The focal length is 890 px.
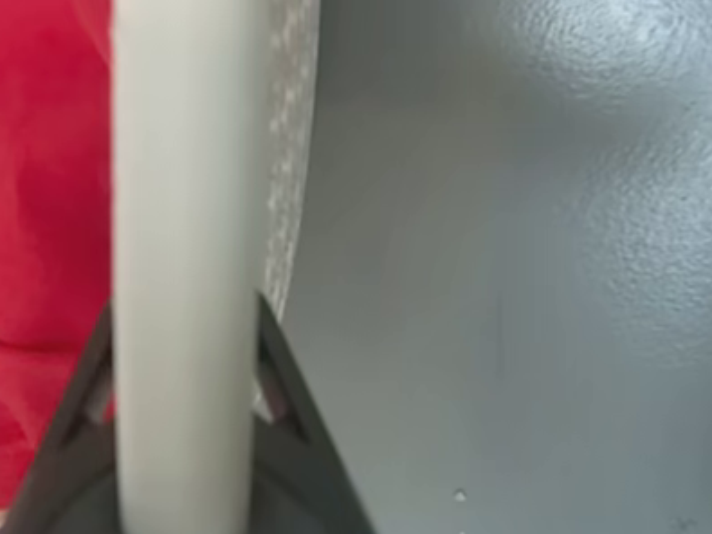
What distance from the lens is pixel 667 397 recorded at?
0.21m

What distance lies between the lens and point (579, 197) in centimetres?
20.3

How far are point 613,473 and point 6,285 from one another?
0.14 metres

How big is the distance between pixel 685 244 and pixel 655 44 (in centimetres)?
4.2

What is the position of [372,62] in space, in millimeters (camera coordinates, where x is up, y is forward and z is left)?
(46, 202, -3)

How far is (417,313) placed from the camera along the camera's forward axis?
217 mm

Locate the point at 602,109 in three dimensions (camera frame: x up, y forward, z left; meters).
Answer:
(0.033, 0.197, -0.049)

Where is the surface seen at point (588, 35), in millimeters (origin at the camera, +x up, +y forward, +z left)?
(47, 193, -46)

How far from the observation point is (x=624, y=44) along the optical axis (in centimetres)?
19.2

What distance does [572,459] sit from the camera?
22.1cm

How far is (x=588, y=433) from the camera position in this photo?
21.8cm

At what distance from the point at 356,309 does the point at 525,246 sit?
0.134ft

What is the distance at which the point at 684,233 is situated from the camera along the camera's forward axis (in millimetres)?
201

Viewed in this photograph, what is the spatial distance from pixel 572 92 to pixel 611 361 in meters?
0.06

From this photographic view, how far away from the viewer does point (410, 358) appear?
221 millimetres

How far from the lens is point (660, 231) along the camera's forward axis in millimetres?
202
